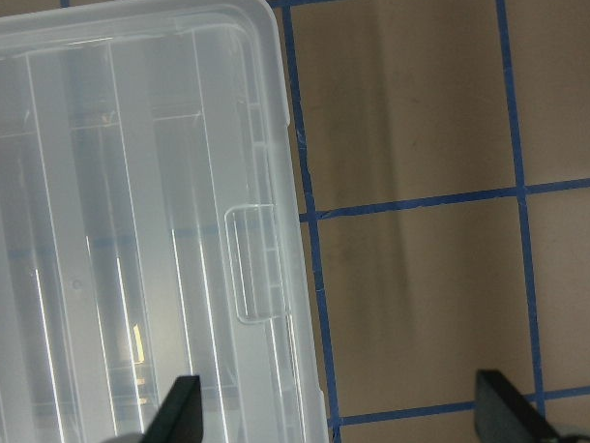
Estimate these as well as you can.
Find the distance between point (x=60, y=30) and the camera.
Around 12.6 in.
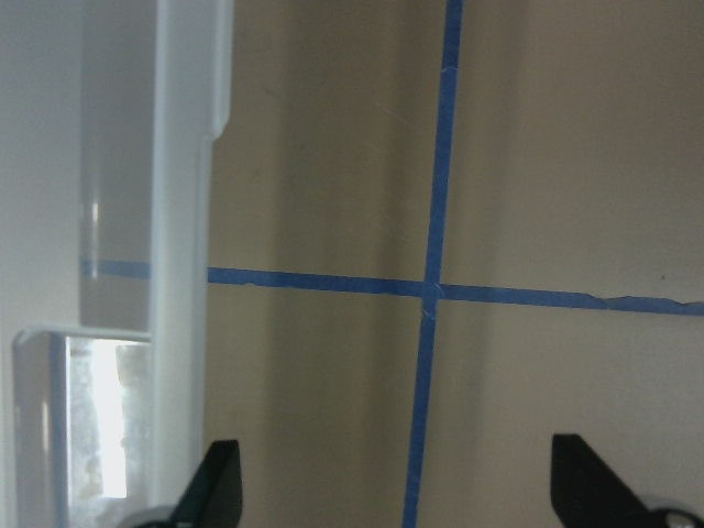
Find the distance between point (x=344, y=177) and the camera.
Around 12.5 in.
